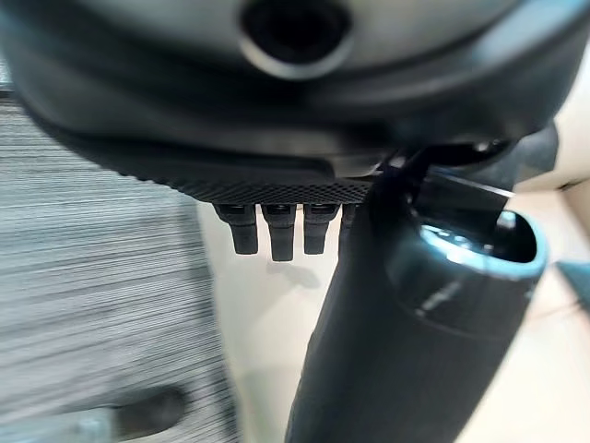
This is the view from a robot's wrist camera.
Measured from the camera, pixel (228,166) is seven centimetres away.
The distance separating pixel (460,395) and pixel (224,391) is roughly sixty-one centimetres.
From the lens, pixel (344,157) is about six centimetres away.
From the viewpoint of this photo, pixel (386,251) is seven centimetres away.
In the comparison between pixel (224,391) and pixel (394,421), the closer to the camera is pixel (394,421).
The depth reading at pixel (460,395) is seven centimetres.
